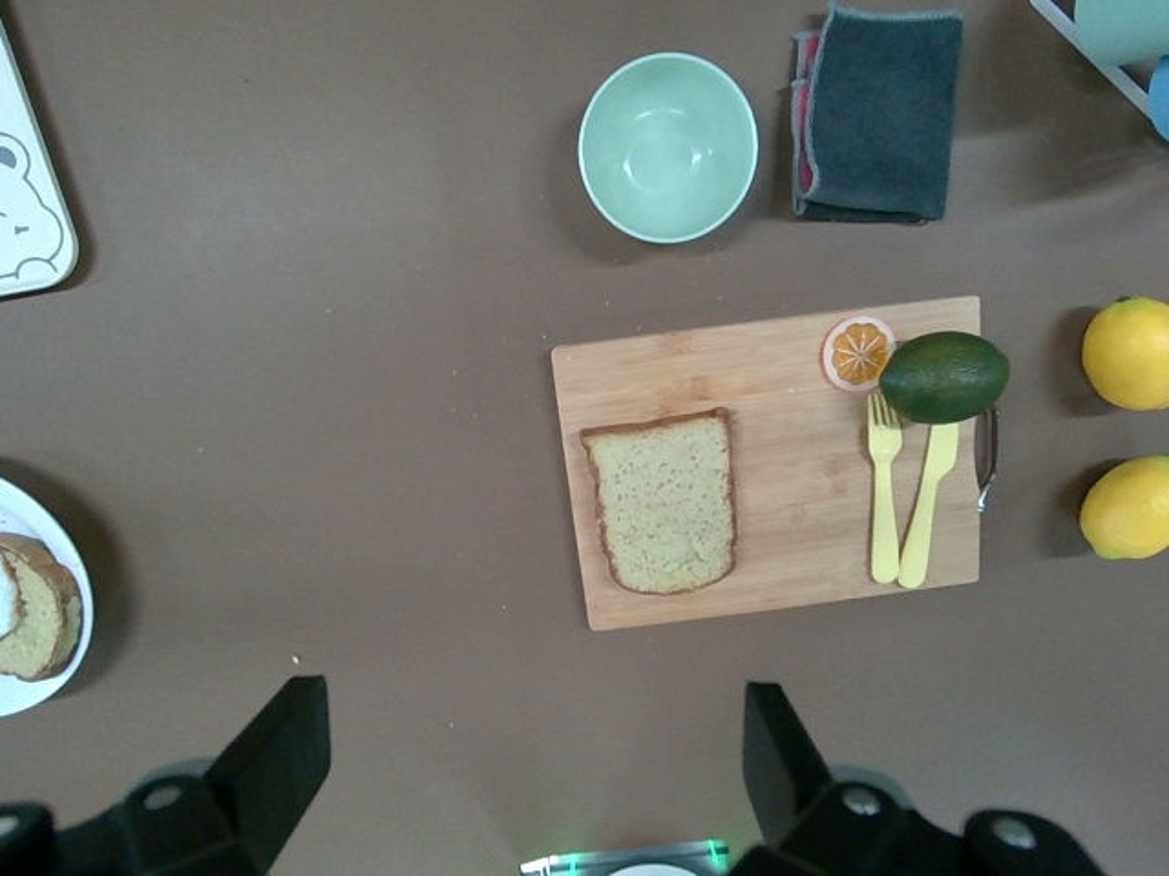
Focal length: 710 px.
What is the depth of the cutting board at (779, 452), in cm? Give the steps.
Actual size ≈ 23.7 cm
Opposite edges: (764, 321), (798, 604)
Size in the image = √((798 − 764)² + (604 − 321)²) = 285 px
Distance = focal length × actual size ÷ size in the image = 710 × 23.7 ÷ 285 = 59.0 cm
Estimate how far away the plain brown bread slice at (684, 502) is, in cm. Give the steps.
Actual size ≈ 10.8 cm
Opposite edges: (597, 516), (732, 495)
Size in the image = √((732 − 597)² + (516 − 495)²) = 137 px
Distance = focal length × actual size ÷ size in the image = 710 × 10.8 ÷ 137 = 56.0 cm
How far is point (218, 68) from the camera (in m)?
0.504
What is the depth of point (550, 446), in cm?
57.0
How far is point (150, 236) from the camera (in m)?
0.529
